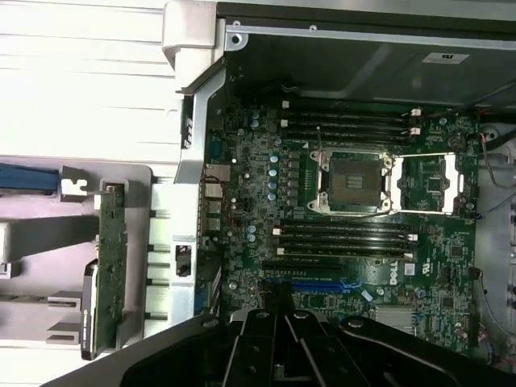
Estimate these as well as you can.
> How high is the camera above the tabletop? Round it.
The lens's height over the tabletop is 0.37 m.
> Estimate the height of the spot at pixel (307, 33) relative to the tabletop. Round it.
Relative to the tabletop, the height of the spot at pixel (307, 33) is 0.17 m.
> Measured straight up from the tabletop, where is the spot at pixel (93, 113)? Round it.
Relative to the tabletop, the height of the spot at pixel (93, 113) is 0.00 m.
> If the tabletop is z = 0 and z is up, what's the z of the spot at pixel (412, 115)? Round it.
Measured up from the tabletop, the spot at pixel (412, 115) is at 0.03 m.
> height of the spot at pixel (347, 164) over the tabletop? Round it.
Measured up from the tabletop, the spot at pixel (347, 164) is at 0.02 m.
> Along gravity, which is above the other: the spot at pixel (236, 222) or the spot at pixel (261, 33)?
The one that's higher is the spot at pixel (261, 33).
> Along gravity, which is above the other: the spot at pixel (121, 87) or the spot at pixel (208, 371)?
Of the spot at pixel (121, 87) and the spot at pixel (208, 371), the spot at pixel (208, 371) is higher.
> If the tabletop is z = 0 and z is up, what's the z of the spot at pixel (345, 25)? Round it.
Relative to the tabletop, the height of the spot at pixel (345, 25) is 0.17 m.
